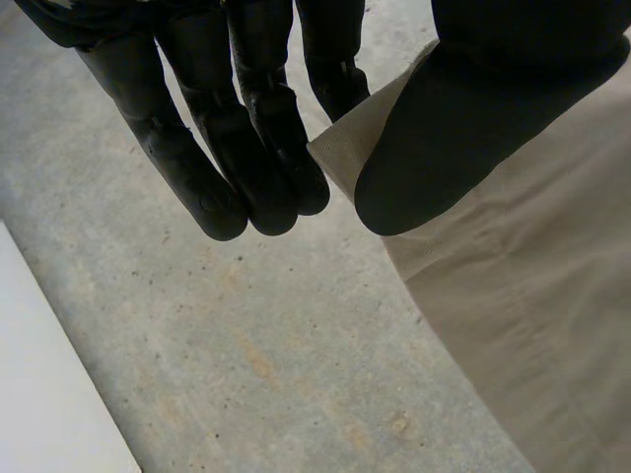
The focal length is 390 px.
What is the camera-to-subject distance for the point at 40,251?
70.8cm

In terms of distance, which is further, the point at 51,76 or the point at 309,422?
the point at 51,76

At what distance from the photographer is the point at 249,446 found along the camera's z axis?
535mm

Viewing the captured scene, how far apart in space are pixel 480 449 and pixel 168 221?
58.1 centimetres

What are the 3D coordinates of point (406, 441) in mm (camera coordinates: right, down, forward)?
(118, 264, 501)

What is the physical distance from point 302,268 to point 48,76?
72.8 centimetres

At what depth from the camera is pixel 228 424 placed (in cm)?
55.0

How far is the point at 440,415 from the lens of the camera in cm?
50.3

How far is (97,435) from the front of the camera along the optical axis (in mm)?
547

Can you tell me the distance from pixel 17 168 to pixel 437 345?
861mm

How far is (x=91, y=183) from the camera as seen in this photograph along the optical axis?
72.6cm

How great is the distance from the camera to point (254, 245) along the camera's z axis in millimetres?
624

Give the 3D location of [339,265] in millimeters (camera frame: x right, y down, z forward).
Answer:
(35, 39, 589)

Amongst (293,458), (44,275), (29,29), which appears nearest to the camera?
(293,458)

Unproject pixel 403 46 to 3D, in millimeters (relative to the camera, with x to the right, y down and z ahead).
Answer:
(157, -348, 692)

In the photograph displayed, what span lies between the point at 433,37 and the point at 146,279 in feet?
2.150

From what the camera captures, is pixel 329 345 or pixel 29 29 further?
pixel 29 29

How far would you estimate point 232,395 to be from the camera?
1.842ft

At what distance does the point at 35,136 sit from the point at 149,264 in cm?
41.6

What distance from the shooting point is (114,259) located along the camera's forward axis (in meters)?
0.669

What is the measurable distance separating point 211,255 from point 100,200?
0.854 ft

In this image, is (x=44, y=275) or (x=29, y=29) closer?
(x=44, y=275)

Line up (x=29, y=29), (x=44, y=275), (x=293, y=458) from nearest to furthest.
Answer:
(x=293, y=458), (x=44, y=275), (x=29, y=29)
